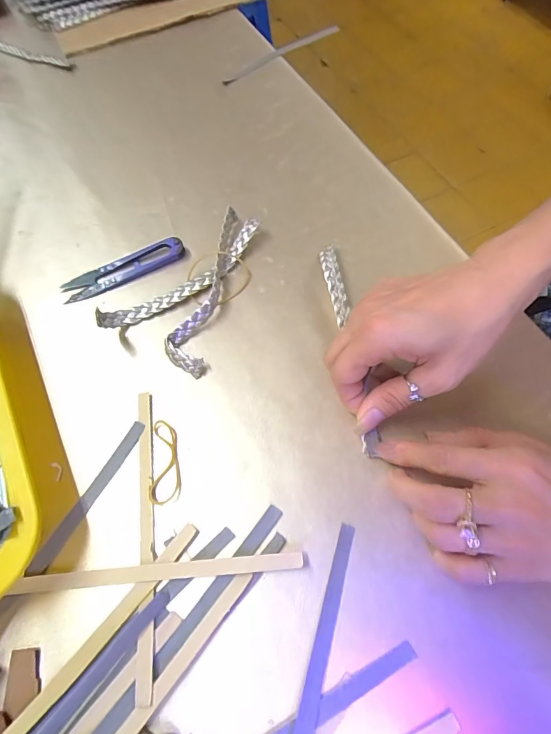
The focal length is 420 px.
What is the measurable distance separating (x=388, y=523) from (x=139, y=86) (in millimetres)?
483

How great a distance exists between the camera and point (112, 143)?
41.4cm

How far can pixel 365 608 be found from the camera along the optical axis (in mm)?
239

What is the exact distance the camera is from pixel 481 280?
231mm

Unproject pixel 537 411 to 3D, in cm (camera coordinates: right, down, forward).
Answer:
(17.7, 3.0, 28.4)

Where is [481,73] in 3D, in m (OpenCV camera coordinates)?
(0.760, -1.083, 1.554)

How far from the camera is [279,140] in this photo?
40.5cm

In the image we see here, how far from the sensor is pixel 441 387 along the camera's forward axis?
24.3cm

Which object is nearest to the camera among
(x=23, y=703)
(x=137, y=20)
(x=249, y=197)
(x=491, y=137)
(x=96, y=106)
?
(x=23, y=703)

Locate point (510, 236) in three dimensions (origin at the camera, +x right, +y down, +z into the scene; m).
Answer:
(0.135, -0.075, 0.242)

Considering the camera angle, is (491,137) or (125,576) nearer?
(125,576)

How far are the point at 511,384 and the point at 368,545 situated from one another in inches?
5.86

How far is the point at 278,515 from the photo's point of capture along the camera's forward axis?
258 millimetres

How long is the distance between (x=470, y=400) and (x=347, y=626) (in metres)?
0.165

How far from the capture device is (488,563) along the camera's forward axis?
220 millimetres

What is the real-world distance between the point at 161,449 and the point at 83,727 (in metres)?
0.143

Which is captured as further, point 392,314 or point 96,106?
point 96,106

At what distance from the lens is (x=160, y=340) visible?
12.63 inches

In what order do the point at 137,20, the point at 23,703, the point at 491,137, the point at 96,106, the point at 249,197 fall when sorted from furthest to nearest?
the point at 491,137
the point at 137,20
the point at 96,106
the point at 249,197
the point at 23,703

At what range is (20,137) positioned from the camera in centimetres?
41.5

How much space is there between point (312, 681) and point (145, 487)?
0.143 m

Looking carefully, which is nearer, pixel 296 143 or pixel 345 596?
pixel 345 596

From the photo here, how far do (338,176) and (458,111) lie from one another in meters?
1.481
